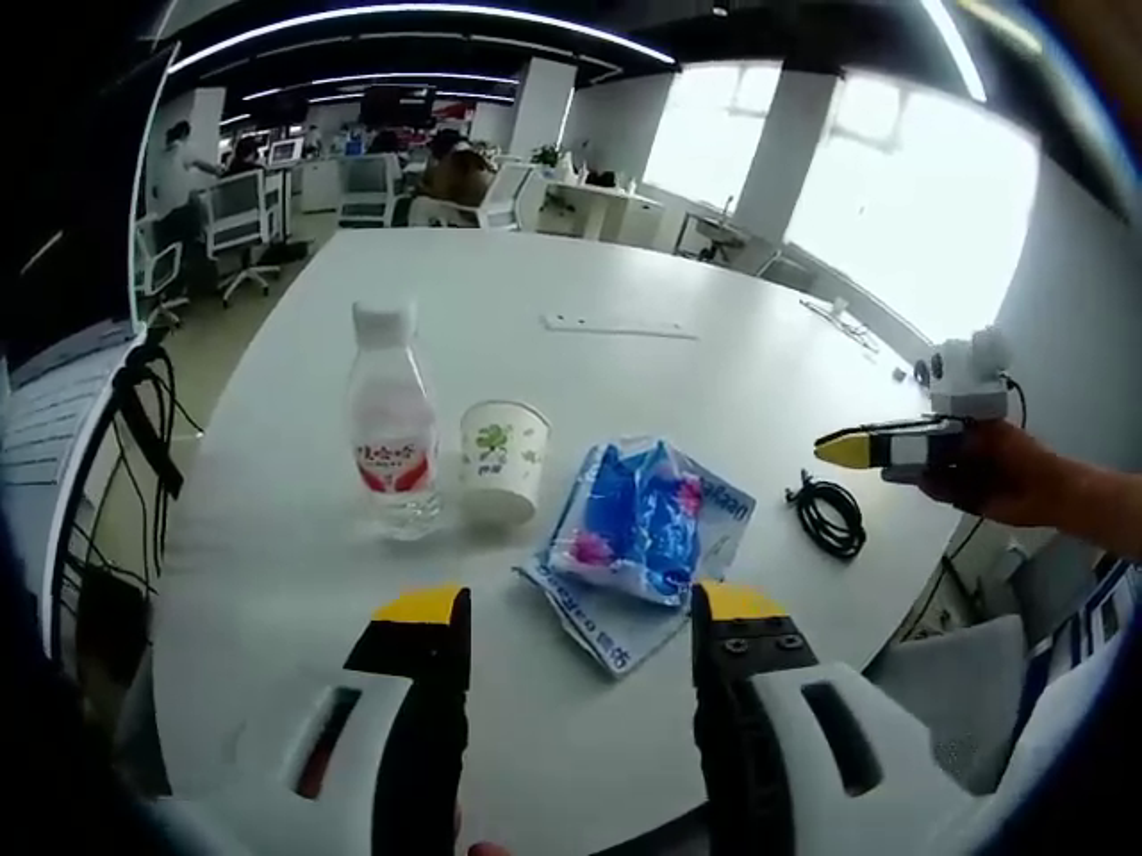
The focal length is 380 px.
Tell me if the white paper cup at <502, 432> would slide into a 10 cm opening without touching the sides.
yes

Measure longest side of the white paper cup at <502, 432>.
9.3 cm

